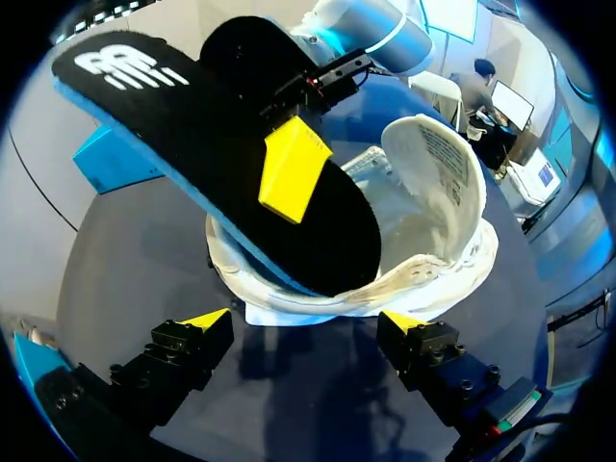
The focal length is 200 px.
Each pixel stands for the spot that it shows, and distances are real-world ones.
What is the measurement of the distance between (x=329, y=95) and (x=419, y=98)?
0.639m

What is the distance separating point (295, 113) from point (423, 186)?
94mm

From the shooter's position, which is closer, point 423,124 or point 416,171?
point 423,124

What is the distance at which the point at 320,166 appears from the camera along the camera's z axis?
3.40 inches

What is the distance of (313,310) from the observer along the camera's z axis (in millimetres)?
109

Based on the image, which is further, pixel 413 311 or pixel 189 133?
pixel 413 311

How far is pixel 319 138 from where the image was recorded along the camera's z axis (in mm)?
84

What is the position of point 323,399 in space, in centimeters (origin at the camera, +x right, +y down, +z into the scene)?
(1.6, 14.8, 13.9)

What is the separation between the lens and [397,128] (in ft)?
0.305

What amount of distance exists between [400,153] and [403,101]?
54.9cm

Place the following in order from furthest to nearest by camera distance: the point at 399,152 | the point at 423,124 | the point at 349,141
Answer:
the point at 349,141
the point at 399,152
the point at 423,124

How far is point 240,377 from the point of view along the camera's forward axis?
150mm

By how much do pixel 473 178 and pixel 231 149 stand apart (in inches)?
4.19

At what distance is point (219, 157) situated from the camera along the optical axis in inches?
2.54

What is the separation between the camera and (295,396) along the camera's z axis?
0.466ft

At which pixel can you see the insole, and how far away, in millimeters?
(242, 144), 73 millimeters

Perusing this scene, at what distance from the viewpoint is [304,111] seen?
8.4cm

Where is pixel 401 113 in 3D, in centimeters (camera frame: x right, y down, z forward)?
(24.5, -31.4, 41.0)

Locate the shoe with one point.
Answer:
(423, 221)
